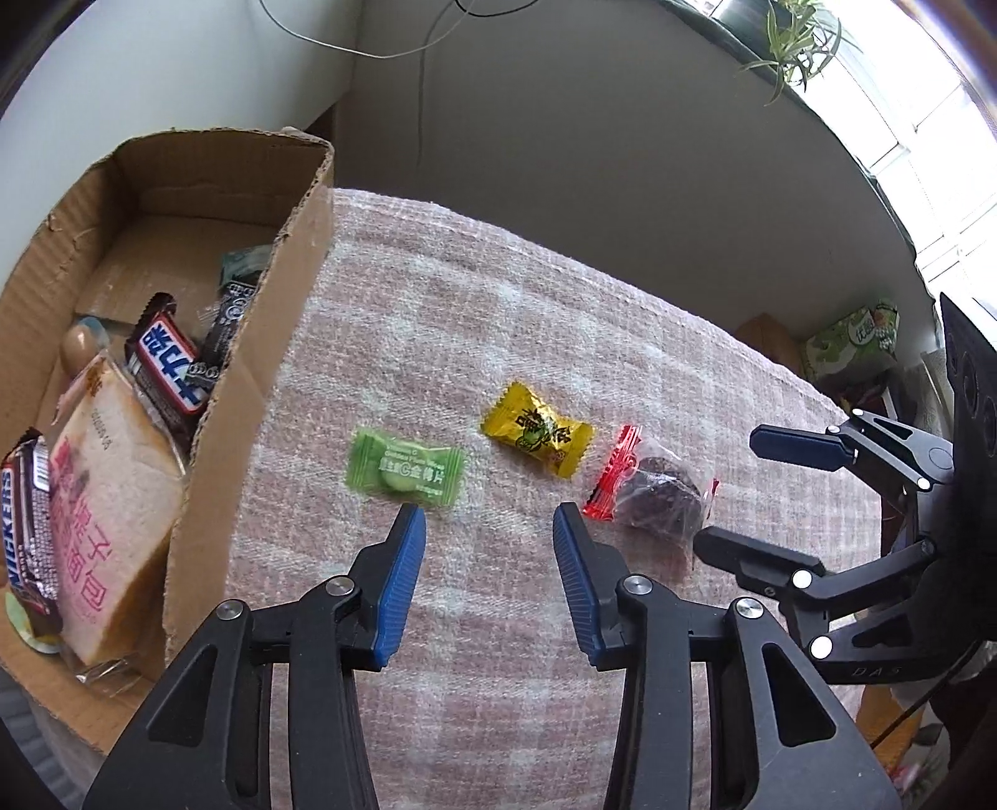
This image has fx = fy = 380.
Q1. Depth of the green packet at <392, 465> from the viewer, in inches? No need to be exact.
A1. 6in.

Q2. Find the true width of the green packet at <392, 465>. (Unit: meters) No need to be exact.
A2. 0.02m.

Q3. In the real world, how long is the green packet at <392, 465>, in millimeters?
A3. 48mm.

